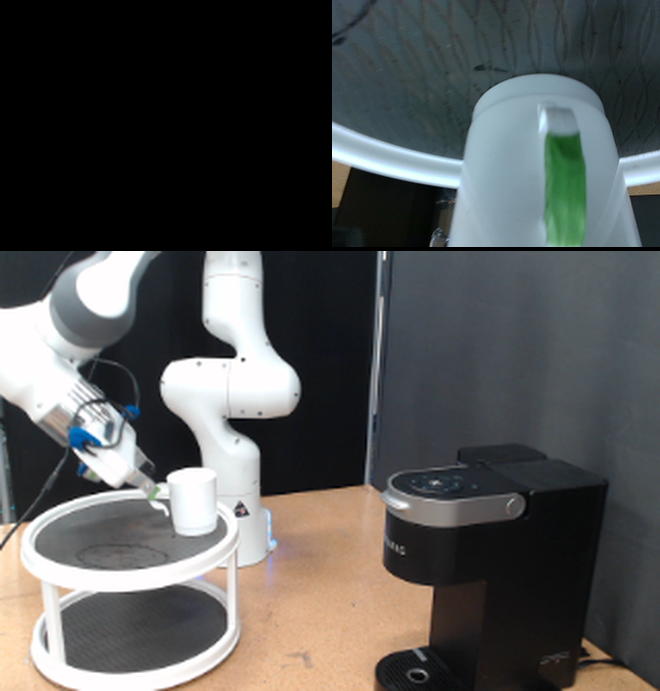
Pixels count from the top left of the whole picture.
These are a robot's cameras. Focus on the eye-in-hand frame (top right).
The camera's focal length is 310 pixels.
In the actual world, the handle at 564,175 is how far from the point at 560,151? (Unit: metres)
About 0.006 metres apart.

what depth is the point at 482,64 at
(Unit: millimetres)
Depth: 128 millimetres.

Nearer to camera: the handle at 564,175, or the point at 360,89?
Closer: the handle at 564,175

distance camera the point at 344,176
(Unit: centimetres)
I'd say 64.4 centimetres.

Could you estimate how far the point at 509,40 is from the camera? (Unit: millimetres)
118 millimetres from the camera.

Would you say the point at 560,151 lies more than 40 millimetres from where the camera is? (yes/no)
yes

